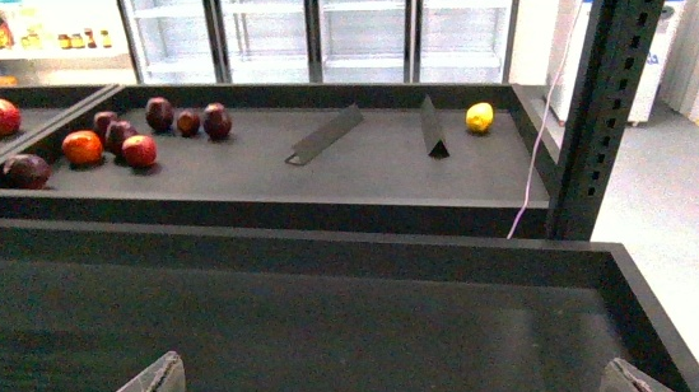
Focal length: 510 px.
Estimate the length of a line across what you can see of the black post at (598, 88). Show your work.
Physical span ≈ 7.6 cm
Edge pixels: (576, 82), (632, 99)
Apparent span = √((632 − 576)² + (99 − 82)²) = 59 px
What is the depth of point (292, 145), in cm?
130.7
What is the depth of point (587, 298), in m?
0.769
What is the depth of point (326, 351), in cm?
68.5
